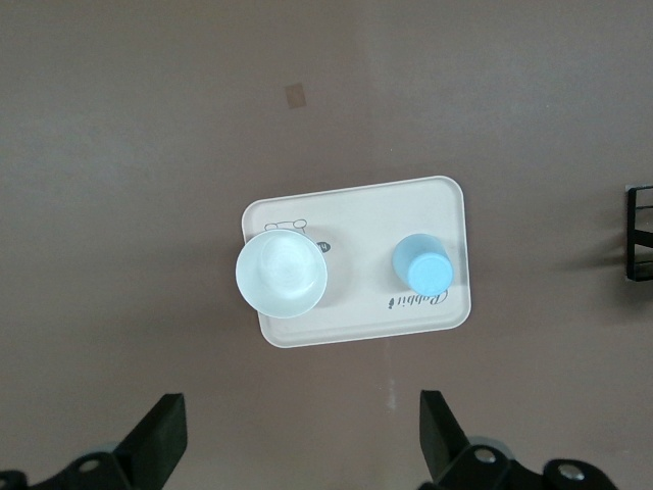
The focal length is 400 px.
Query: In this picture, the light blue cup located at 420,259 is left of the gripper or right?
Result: right
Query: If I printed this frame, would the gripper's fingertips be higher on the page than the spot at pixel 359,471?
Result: yes
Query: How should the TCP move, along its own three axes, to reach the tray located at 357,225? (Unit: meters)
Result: 0.049 meters right; 0.062 meters up; 0.398 meters forward
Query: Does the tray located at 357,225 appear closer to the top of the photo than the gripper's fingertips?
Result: yes
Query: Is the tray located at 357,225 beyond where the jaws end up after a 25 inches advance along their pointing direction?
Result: no
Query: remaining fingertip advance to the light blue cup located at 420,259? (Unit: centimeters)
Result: 30.8 centimeters
